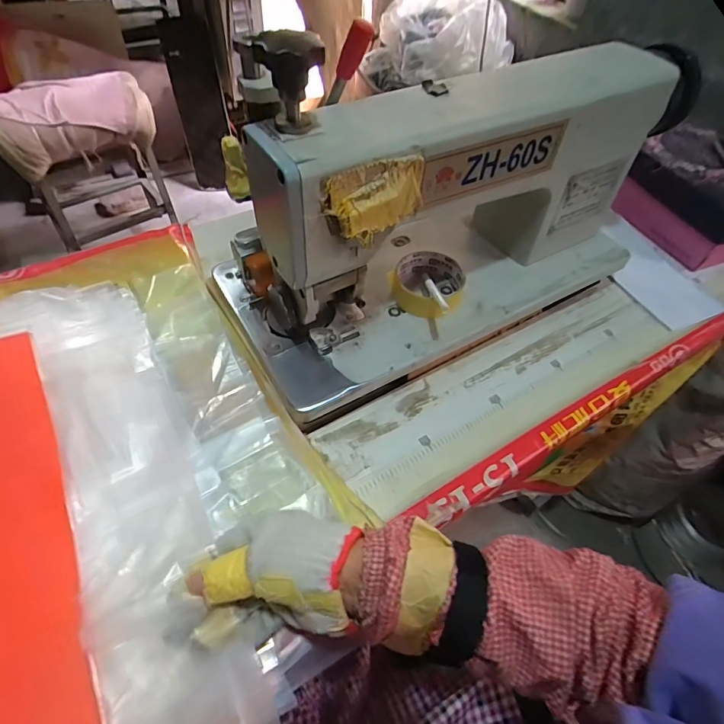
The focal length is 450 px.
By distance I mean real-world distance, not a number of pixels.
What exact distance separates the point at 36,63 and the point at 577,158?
1.90 metres

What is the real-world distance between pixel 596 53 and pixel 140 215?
1589mm

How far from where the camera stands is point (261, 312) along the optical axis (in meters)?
0.51

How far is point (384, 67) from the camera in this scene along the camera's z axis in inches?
54.46

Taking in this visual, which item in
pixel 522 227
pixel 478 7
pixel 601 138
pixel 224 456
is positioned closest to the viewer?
pixel 224 456

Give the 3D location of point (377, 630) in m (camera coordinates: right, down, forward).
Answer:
(0.010, 0.166, 0.278)

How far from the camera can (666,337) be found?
1.945 feet

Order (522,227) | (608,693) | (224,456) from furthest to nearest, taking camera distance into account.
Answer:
(522,227)
(224,456)
(608,693)

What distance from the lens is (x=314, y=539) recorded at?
0.952 ft

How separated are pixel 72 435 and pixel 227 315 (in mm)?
204

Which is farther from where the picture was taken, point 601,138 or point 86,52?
point 86,52

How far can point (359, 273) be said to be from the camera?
0.44m

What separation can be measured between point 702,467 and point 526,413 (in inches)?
26.73

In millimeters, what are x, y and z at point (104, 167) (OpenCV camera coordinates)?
(-1152, -870, 2010)

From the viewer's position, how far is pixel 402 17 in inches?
49.63

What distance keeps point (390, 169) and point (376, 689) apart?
1.651 ft

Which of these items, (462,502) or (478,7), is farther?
(478,7)

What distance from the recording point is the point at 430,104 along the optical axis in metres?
0.39

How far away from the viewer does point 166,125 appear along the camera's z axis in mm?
1929

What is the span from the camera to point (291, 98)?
1.056 ft

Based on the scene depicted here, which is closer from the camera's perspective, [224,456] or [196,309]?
[224,456]

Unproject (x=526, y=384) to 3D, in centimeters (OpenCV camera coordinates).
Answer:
(19.5, 2.7, 53.4)

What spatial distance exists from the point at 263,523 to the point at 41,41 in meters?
1.99
